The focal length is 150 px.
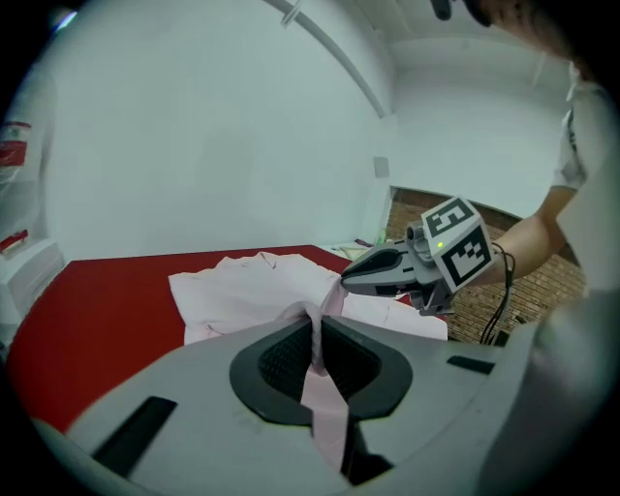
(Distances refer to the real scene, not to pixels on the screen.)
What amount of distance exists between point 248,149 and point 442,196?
1.665 metres

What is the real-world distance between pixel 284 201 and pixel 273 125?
1.229 ft

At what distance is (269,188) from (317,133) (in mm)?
453

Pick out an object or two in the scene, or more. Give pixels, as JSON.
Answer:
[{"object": "pink strap", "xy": [322, 418]}]

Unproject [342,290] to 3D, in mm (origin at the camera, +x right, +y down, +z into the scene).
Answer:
(42, 66, 209)

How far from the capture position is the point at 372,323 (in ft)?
1.069

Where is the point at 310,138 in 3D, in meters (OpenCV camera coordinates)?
(-0.019, -0.599, 0.710)

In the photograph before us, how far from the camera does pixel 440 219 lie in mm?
134

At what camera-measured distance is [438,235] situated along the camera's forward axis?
0.401ft

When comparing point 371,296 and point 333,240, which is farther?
point 333,240

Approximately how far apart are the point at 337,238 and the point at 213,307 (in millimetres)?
1026

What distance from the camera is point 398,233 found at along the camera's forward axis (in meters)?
1.471

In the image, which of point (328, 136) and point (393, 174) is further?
point (393, 174)

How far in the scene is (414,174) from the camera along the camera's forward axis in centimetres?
118.2

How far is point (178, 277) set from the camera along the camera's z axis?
0.289m

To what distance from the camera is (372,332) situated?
0.250 feet

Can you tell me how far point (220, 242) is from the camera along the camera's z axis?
1.824 feet

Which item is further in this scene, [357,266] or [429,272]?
[357,266]
